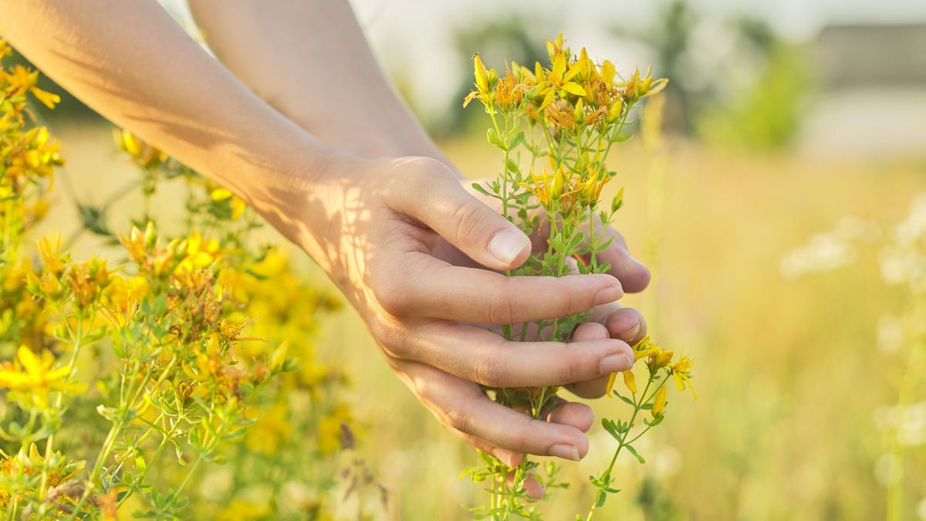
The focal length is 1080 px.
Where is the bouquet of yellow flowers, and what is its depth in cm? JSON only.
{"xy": [575, 216], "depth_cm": 50.4}
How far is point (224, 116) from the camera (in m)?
0.581
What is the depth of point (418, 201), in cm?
52.7
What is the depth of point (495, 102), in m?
0.496
